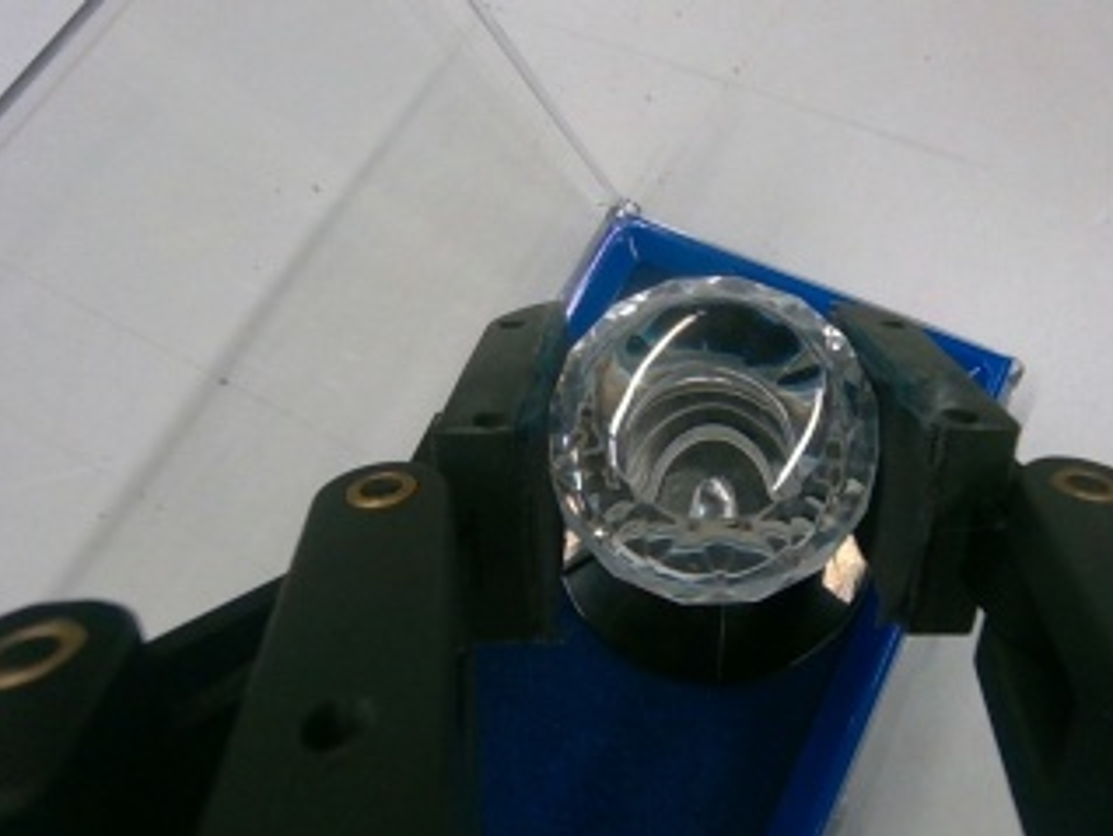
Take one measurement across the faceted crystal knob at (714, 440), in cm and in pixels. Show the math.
Real span ≈ 4.3 cm
Edges: (714, 278), (714, 603)
Span in the image = 603 - 278 = 325 px
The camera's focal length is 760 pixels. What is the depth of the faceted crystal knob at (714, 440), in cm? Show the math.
Distance = focal length * real span / span in the image = 760 * 4.3 / 325 = 10.1 cm
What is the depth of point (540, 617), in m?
0.089
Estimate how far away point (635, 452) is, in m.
0.098
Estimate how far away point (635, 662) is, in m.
0.127
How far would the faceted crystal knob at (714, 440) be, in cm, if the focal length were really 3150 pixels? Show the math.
Distance = focal length * real span / span in the image = 3150 * 4.3 / 325 = 41.7 cm
